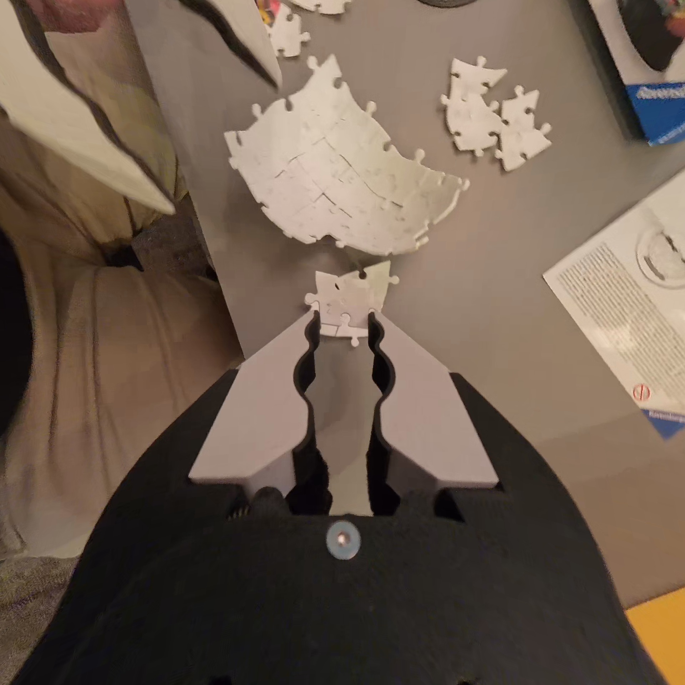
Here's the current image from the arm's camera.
Is the point at (407, 467) less than 10cm from the camera?
yep
Is the point at (198, 4) less than 20cm from the camera?
yep
Is the point at (104, 466) less than 10cm from the camera?
nope
Is the point at (297, 261) less than 44cm from the camera?
yep
Is the point at (187, 400) less than 40cm from the camera?
yep
Is the point at (68, 314) less than 40cm from the camera?
yep
Straight-line distance, the point at (187, 400) to the point at (407, 467) (centimeters)? Tell me briefly.
Around 24.0cm, point to point.
